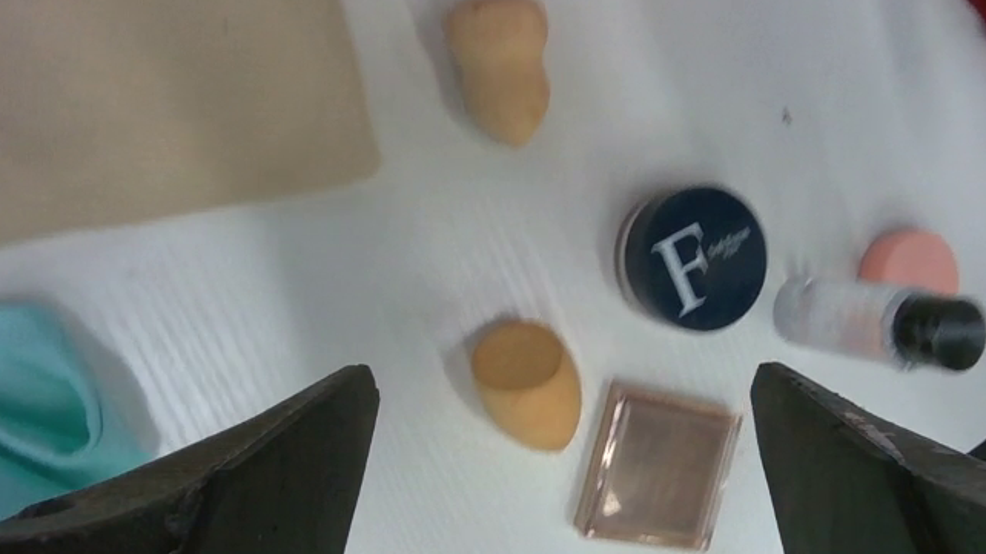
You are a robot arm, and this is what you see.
Trimming one side off the image so that the part of the teal cloth @ (20, 438) is cut out, which side goes, the right or left?
A) left
B) right
A) left
Sweeping right in the camera image, does the gripper travel away from or toward the square brown compact @ (667, 439)?
A) toward
B) away from
A) toward
To push the navy compact @ (693, 253) toward the gripper, which side of it should your hand go on, left or right, as seen from the camera?
A) left
B) right
B) right
Starting at the middle of the photo, does the path to the teal cloth @ (20, 438) head towards or away from the left border?
A) away from
B) towards
B) towards
Would telling the robot to swing its gripper leftward in the camera frame send it away from it or toward it, with respect to the square brown compact @ (667, 439)?
A) away from it
B) toward it
A) away from it
Pulling the navy compact @ (693, 253) toward the side edge of the photo it's closest to: left or right?
A) right
B) left
A) right
